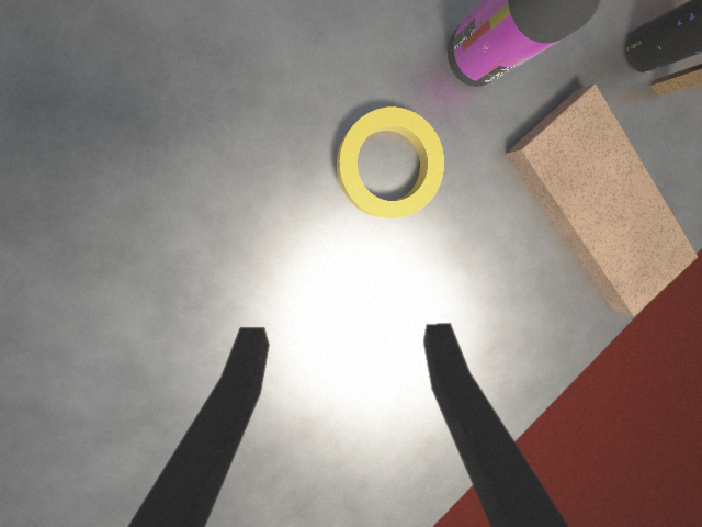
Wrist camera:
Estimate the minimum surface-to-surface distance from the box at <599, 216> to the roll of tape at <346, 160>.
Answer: 3.4in.
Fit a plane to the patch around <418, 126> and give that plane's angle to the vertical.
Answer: 89 degrees.
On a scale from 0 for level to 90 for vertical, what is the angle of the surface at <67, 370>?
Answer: 0 degrees.
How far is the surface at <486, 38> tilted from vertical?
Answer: 0 degrees.
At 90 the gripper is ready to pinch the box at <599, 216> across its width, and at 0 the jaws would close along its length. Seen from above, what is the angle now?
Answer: 51 degrees.
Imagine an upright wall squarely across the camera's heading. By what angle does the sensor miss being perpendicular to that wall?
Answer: 13 degrees.
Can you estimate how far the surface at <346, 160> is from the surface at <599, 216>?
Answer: 11.8in.
